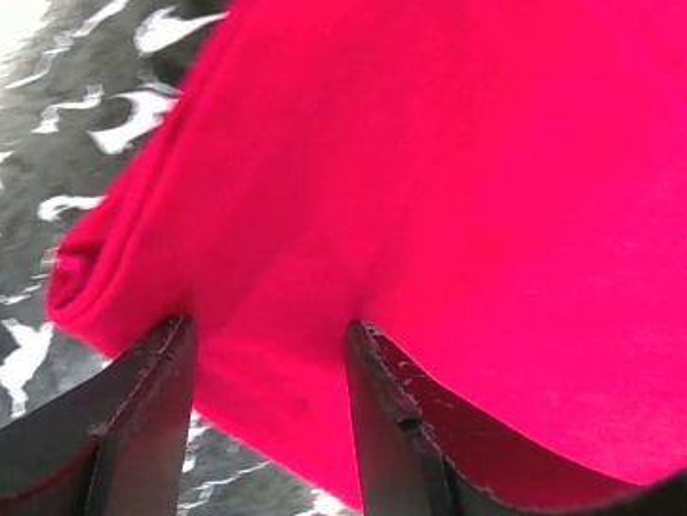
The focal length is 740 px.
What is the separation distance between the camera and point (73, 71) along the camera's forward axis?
0.13 m

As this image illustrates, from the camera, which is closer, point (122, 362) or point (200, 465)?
point (122, 362)

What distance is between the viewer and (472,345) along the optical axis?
6.66 inches

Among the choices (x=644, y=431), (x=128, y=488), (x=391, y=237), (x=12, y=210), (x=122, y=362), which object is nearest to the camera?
(x=128, y=488)

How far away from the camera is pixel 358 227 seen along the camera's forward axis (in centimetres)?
15.4

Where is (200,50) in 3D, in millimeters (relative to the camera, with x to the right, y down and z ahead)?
(-26, -37, 131)

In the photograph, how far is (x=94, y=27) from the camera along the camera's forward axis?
12.6 cm

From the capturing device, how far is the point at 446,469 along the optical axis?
0.08 metres

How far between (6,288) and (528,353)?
11.3 centimetres

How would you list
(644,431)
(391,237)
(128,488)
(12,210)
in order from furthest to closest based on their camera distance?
1. (644,431)
2. (391,237)
3. (12,210)
4. (128,488)

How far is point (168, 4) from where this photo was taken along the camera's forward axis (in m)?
0.13

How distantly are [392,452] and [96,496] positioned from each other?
3.7cm

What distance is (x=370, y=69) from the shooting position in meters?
0.14

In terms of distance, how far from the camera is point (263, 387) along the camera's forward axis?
0.531ft

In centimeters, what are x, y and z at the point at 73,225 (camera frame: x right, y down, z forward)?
(-5.2, -0.6, 13.9)

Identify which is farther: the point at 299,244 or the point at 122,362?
the point at 299,244

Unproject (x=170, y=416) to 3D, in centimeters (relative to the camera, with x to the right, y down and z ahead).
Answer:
(-2.9, 2.6, 12.0)

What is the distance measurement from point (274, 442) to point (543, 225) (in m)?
0.07

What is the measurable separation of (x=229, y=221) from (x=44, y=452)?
0.237ft

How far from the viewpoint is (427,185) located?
0.15m

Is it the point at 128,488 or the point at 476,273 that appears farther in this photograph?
the point at 476,273

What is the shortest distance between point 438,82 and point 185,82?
0.05 meters

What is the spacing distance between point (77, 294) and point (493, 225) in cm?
8.6
